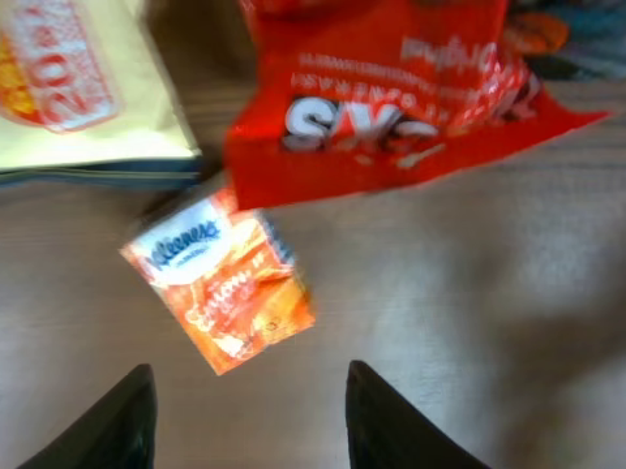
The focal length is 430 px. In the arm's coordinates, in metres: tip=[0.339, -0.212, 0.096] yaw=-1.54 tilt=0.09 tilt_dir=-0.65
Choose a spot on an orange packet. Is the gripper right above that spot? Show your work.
Orange packet: at (210, 255)
Spot straight below the gripper: (240, 248)
Offset right in the picture ≈ -0.012 m
Offset up in the picture ≈ -0.003 m
Picture right, in the arm's axes = (cos(yaw), sin(yaw)) = (cos(-1.54), sin(-1.54)) = (0.031, -1.000)
Picture up, in the arm's axes = (-sin(yaw), cos(yaw)) = (1.000, 0.031)
Move = offset right * picture right + offset up * picture up = -0.012 * (0.031, -1.000) + (-0.003) * (1.000, 0.031) = (-0.003, 0.012) m
Target = tip + move = (0.339, -0.212) + (-0.003, 0.012) = (0.336, -0.200) m
Length of the move = sqrt((-0.003)^2 + 0.012^2) = 0.012 m
Lined up (within 0.02 m)? 0.012 < 0.02, so yes
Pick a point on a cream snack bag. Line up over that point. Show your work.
Cream snack bag: at (63, 106)
Spot straight below the gripper: (240, 248)
Offset right in the picture ≈ -0.054 m
Offset up in the picture ≈ 0.054 m
Picture right, in the arm's axes = (cos(yaw), sin(yaw)) = (cos(-1.54), sin(-1.54)) = (0.031, -1.000)
Picture up, in the arm's axes = (-sin(yaw), cos(yaw)) = (1.000, 0.031)
Move = offset right * picture right + offset up * picture up = -0.054 * (0.031, -1.000) + 0.054 * (1.000, 0.031) = (0.052, 0.056) m
Target = tip + move = (0.339, -0.212) + (0.052, 0.056) = (0.391, -0.156) m
Length of the move = sqrt(0.052^2 + 0.056^2) = 0.076 m
Lined up before moving (within 0.02 m)? 0.076 >= 0.02, so no
